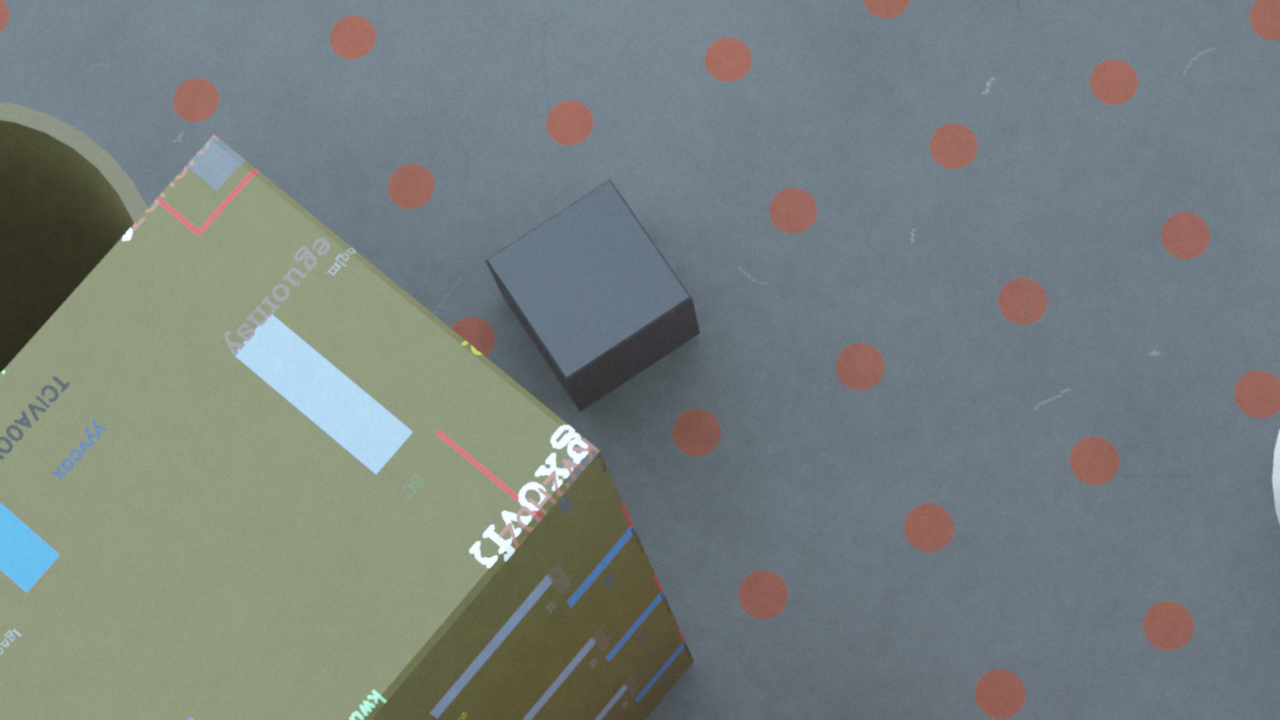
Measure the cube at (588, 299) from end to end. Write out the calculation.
True size ≈ 2.9 cm
Endpoints: (531, 337), (659, 252)
Size in the image = √((659 − 531)² + (337 − 252)²) = 154 px
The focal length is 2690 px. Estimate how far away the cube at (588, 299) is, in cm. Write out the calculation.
Distance = focal length × true size ÷ size in the image = 2690 × 2.9 ÷ 154 = 50.7 cm
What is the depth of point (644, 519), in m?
0.52
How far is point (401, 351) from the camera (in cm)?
31.5
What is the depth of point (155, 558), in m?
0.31
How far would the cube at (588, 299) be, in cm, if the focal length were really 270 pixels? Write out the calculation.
Distance = focal length × true size ÷ size in the image = 270 × 2.9 ÷ 154 = 5.1 cm
